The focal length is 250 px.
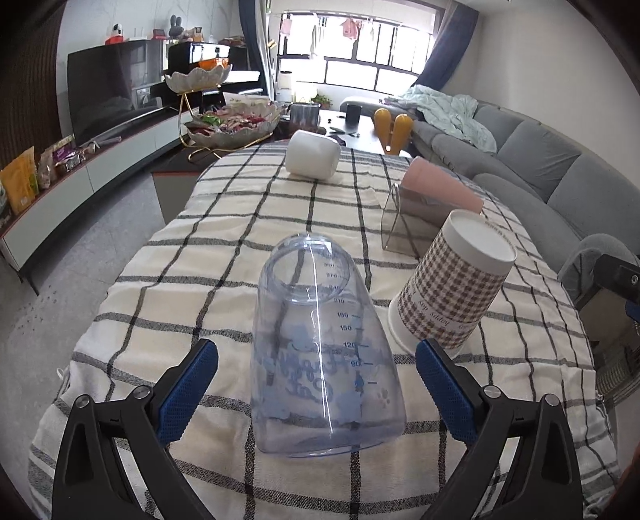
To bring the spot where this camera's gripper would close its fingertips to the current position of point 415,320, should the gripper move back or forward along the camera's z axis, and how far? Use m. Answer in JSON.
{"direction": "forward", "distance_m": 0.024}

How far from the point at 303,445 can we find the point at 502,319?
0.222 metres

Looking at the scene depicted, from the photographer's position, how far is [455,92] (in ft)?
7.192

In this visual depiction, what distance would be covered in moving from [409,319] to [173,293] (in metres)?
0.185

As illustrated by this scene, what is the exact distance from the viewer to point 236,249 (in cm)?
22.2

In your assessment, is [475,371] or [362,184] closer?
[475,371]

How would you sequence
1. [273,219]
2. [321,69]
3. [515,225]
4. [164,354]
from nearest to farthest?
[164,354]
[273,219]
[515,225]
[321,69]

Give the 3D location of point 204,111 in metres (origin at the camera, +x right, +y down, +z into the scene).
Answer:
(-1.075, -1.530, 1.787)

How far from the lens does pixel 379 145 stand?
861mm

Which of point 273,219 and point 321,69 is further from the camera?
point 321,69

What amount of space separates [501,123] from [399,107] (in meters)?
1.127

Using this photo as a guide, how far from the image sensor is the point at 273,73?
10.965 feet

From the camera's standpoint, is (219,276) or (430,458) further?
(219,276)

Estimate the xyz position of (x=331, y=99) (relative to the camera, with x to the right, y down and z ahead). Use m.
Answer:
(0.271, -3.212, 3.770)

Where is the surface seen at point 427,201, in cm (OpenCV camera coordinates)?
(11.1, -7.2, 22.3)

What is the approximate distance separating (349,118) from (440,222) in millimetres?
1295

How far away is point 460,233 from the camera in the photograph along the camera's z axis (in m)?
0.117

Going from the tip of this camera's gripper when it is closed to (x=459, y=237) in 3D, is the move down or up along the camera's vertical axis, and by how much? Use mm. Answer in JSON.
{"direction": "up", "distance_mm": 53}

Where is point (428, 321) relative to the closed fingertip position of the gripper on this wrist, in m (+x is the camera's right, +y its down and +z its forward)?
(0.072, -0.003, 0.015)

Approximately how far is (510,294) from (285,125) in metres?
0.834

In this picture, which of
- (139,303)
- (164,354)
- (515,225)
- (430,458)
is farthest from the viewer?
(515,225)

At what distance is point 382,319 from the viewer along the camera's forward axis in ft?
0.607

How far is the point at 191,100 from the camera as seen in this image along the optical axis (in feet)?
5.431

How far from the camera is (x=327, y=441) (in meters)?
0.085

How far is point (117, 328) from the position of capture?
14.7 centimetres

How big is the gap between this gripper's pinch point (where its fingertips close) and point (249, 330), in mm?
59

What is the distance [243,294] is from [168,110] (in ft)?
8.047
